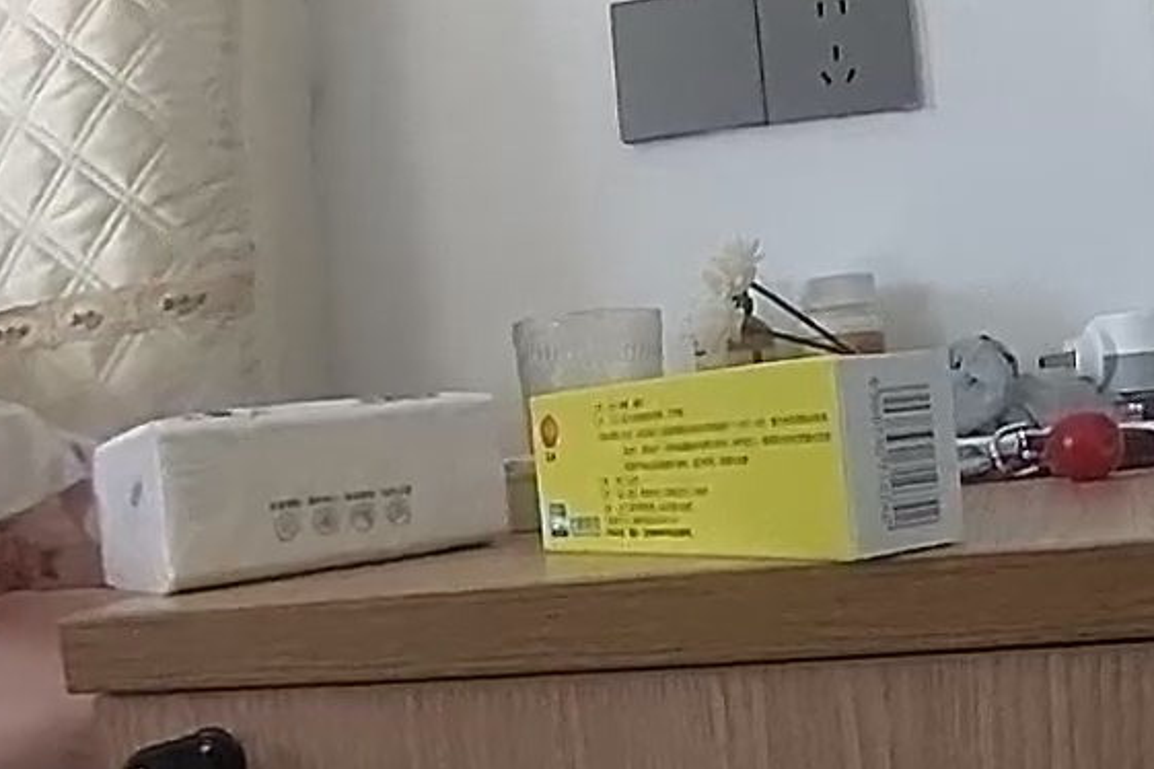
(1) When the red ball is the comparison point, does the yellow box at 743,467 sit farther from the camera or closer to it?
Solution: Closer.
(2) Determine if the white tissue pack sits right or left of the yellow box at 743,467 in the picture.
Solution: Left.
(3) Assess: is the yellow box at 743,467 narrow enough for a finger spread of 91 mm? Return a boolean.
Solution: True
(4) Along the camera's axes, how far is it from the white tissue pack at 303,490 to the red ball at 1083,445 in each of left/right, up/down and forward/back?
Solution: Right: 285 mm; up: 25 mm; forward: 98 mm.
